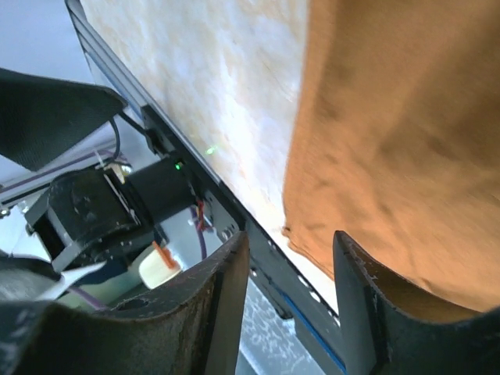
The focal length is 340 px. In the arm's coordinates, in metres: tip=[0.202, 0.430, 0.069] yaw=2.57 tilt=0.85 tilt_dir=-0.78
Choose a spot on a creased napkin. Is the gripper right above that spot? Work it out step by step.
Creased napkin: at (476, 156)
Going straight down, the gripper lands at: (366, 186)
Gap right in the image ≈ 0.045 m
Gap up in the image ≈ 0.044 m
Image right, in the arm's axes = (cos(yaw), sin(yaw)) = (cos(2.57), sin(2.57)) = (-0.841, 0.541)
Image up, in the arm's axes = (-sin(yaw), cos(yaw)) = (-0.541, -0.841)
Move = gap right * image right + gap up * image up = 0.045 * (-0.841, 0.541) + 0.044 * (-0.541, -0.841) = (-0.062, -0.013) m
Target = tip + move = (0.202, 0.430) + (-0.062, -0.013) = (0.140, 0.417) m
Distance to move = sqrt((-0.062)^2 + (-0.013)^2) = 0.063 m
Lined up (within 0.02 m)? 0.063 >= 0.02, so no
